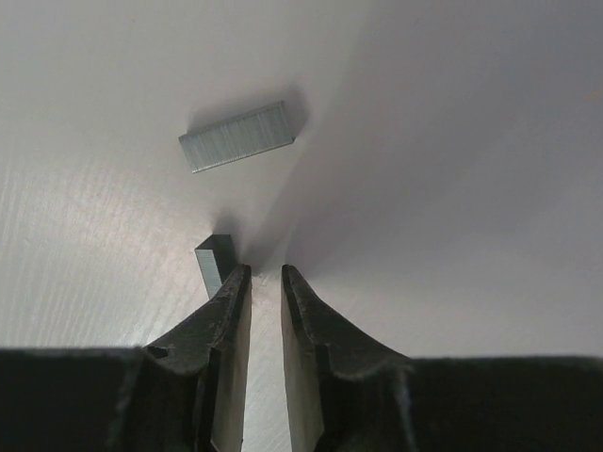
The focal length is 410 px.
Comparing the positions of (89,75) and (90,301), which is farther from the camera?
(90,301)

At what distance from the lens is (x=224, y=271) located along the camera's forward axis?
0.483 ft

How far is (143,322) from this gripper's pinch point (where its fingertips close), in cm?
6.1

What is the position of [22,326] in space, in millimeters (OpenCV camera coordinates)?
(-128, 46, 175)

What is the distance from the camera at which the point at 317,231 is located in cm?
14.3

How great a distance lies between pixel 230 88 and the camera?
12.5 centimetres

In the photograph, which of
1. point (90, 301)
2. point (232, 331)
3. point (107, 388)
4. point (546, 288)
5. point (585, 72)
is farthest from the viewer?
point (90, 301)

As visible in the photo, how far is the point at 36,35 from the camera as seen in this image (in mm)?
123

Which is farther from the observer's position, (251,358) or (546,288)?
(251,358)

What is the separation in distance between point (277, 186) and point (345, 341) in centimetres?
6.9

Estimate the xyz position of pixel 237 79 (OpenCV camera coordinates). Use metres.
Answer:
(-0.020, -0.045, 0.124)

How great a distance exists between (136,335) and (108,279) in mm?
29

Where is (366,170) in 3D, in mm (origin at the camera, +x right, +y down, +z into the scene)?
(21, -18, 133)

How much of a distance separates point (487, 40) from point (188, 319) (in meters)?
0.109

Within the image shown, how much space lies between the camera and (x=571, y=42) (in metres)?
0.114

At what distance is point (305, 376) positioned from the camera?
6.9cm

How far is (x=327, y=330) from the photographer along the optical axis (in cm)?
8.7

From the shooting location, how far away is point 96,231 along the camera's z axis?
15.0 centimetres

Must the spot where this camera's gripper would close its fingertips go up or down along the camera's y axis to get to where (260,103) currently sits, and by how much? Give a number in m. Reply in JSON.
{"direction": "up", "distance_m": 0.056}

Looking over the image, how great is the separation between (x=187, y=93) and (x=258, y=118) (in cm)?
2.6

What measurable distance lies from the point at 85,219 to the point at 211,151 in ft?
0.206

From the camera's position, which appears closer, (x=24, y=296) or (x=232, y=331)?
(x=232, y=331)

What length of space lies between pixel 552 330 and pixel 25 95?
203 millimetres

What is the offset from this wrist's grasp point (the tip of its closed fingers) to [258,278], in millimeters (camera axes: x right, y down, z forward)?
(-3, 3, 4)

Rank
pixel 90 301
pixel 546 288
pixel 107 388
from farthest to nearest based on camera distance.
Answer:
pixel 90 301 > pixel 546 288 > pixel 107 388

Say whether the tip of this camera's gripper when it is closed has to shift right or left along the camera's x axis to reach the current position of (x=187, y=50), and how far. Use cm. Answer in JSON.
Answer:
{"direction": "left", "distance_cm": 2.1}

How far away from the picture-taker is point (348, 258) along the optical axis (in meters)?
0.146
